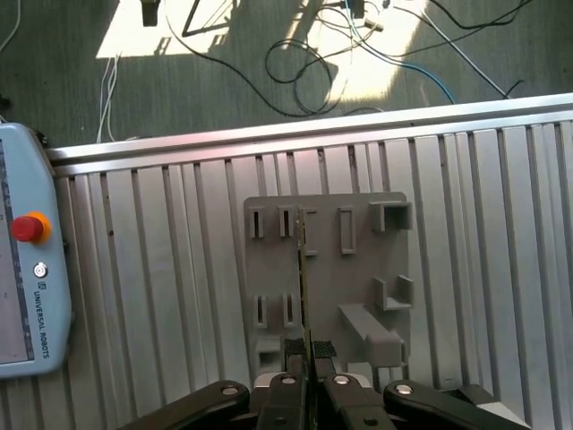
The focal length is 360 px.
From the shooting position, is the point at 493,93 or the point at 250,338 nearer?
the point at 250,338

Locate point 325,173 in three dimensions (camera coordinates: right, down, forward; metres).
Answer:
(0.052, -0.061, 0.459)

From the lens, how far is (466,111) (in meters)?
0.46

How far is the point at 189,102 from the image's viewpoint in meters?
1.27

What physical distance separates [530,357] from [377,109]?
3.350 ft

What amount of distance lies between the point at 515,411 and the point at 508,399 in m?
0.02

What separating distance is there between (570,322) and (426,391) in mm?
503

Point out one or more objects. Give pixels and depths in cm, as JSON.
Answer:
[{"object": "grey holder tray", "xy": [326, 279], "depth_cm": 44.9}, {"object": "slatted metal table", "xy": [160, 296], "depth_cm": 45.0}]

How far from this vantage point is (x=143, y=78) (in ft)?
4.15

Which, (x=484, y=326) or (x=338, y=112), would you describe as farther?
(x=338, y=112)

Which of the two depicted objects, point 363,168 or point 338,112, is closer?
point 363,168

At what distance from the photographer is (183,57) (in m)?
1.27

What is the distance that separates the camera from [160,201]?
449 mm

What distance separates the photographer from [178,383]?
1.484 ft

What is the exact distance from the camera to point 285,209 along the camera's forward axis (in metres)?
0.42

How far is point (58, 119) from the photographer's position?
1260 millimetres

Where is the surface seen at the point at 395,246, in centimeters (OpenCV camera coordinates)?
(14.0, 3.4, 45.1)

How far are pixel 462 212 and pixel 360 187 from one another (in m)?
0.14
